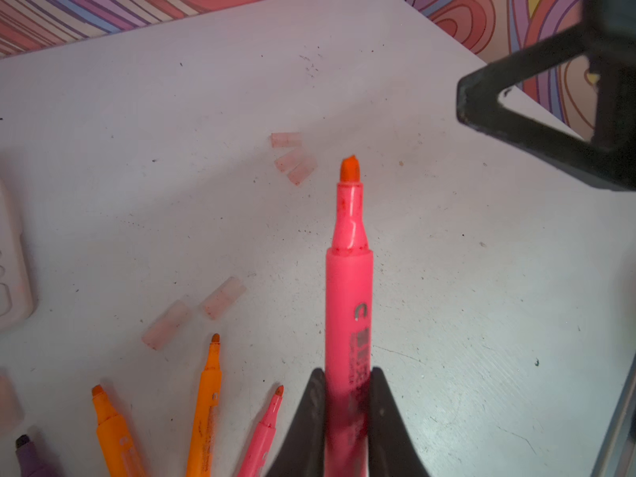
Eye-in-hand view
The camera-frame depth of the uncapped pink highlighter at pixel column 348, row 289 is 7.8cm.
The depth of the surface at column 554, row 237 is 30.9cm.
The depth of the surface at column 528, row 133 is 9.3cm.
